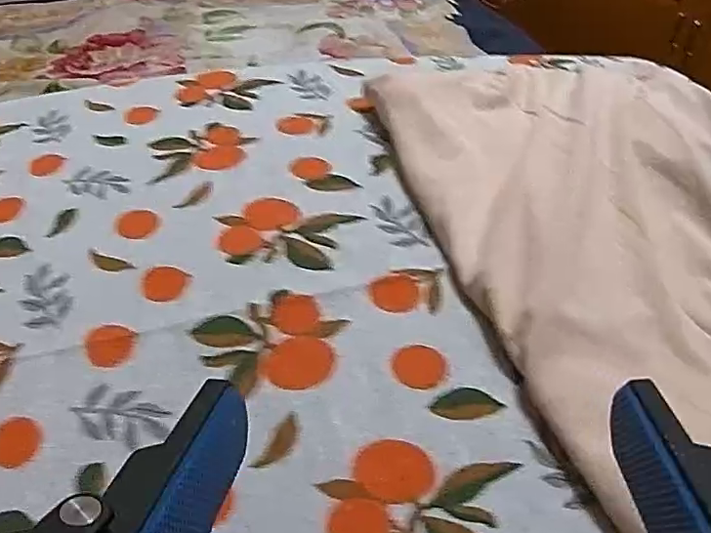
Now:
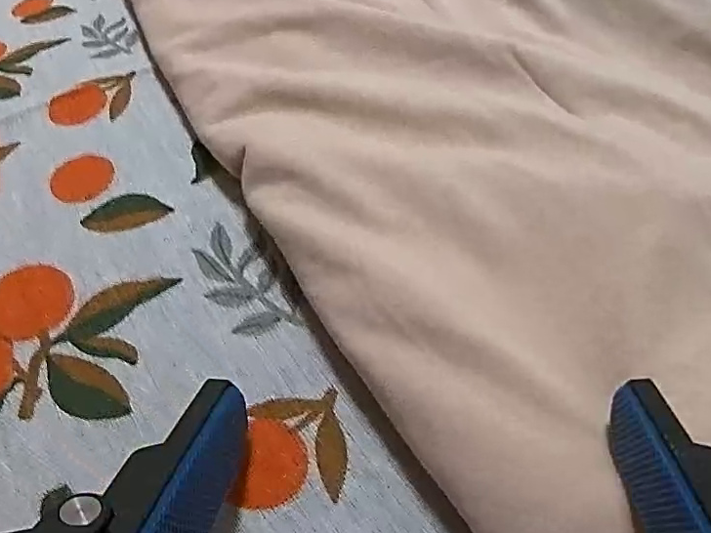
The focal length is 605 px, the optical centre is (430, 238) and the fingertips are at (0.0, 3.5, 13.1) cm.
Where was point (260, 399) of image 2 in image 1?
out of view
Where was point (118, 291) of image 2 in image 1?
[473, 470]
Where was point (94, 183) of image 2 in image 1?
[431, 372]
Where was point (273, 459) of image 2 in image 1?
out of view
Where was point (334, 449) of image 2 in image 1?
out of view
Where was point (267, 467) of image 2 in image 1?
out of view
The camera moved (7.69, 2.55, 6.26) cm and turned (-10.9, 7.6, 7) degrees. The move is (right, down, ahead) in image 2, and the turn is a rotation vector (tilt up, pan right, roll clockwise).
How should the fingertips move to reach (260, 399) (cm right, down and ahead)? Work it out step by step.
Same point in image 1: out of view, so can't triangulate
Depth by eye: about 13.4 cm
Right of the camera: about -4.0 cm
Down from the camera: about 3.8 cm
Offset = (right, down, depth) - fingertips = (-4.0, 3.8, 13.4) - (0.0, 3.5, 13.1) = (-4.0, 0.3, 0.3) cm
Between the fingers? maybe
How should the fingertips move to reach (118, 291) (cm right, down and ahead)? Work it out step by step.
Same point in image 1: (473, 470)
Lens distortion: too large to triangulate
Depth by eye: about 14.4 cm
Right of the camera: about -8.2 cm
Down from the camera: about 1.4 cm
Offset = (right, down, depth) - fingertips = (-8.2, 1.4, 14.4) - (0.0, 3.5, 13.1) = (-8.2, -2.1, 1.3) cm
Between the fingers? no
